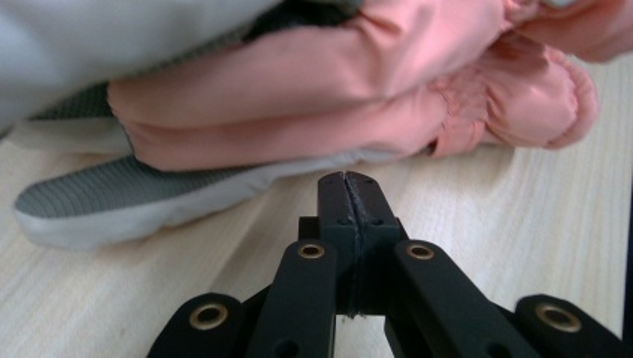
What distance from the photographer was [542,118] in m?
0.12

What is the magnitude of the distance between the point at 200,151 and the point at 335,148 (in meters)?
0.04

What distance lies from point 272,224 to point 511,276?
10.1 cm

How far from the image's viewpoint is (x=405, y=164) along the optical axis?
0.15 metres

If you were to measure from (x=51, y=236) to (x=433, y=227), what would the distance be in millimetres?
132

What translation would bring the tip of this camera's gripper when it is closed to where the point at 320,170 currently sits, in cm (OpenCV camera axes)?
(-0.8, -1.1, 2.6)

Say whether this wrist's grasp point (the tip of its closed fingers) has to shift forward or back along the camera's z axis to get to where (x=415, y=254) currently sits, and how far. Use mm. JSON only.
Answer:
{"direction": "back", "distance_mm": 41}

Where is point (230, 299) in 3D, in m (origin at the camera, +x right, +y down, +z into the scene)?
(-0.016, 0.022, 0.060)

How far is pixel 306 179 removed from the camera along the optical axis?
137 millimetres

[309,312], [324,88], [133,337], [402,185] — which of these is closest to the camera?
[309,312]

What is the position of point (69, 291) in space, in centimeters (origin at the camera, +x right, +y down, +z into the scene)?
(-8.4, 3.8, 10.9)

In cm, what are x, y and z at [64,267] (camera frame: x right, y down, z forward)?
(-8.8, 3.1, 11.2)

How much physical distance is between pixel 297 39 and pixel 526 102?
91 mm

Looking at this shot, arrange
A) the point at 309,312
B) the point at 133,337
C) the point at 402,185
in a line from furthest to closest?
1. the point at 402,185
2. the point at 133,337
3. the point at 309,312

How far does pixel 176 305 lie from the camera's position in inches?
4.43

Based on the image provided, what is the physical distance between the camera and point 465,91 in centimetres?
11.7

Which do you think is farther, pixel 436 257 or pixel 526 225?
pixel 526 225

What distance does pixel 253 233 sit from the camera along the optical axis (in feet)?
0.41

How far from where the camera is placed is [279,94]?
0.248 feet

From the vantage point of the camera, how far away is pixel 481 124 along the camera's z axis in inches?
4.88

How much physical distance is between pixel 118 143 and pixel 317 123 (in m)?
0.07

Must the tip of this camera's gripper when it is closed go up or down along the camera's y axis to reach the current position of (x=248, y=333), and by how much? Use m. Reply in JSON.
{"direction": "down", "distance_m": 0.020}

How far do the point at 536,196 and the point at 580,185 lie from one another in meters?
0.03

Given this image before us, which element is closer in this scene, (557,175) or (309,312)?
(309,312)

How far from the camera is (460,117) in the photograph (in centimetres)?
11.9

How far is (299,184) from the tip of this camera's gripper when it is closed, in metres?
0.03
